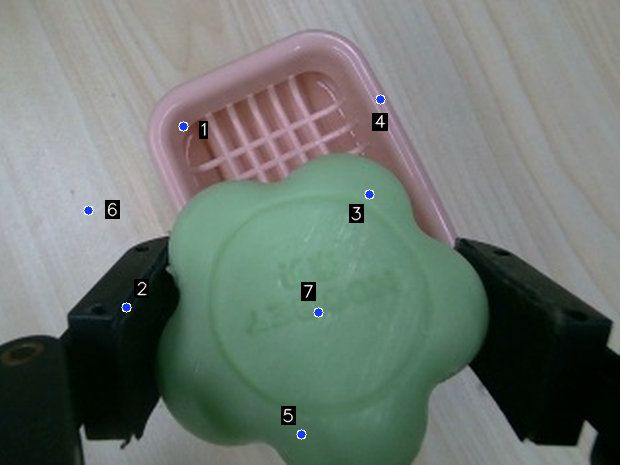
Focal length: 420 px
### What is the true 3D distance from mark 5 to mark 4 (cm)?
Approximately 11.5cm

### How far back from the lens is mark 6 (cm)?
Approximately 16.8cm

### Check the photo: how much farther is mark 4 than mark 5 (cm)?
Approximately 8.1cm

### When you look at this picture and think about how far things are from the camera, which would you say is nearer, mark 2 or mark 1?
Mark 2

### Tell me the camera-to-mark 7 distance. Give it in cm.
Approximately 6.8cm

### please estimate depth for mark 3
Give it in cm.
Approximately 7.3cm

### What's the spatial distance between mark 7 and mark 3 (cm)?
Approximately 2.2cm

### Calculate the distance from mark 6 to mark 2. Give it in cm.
Approximately 12.2cm

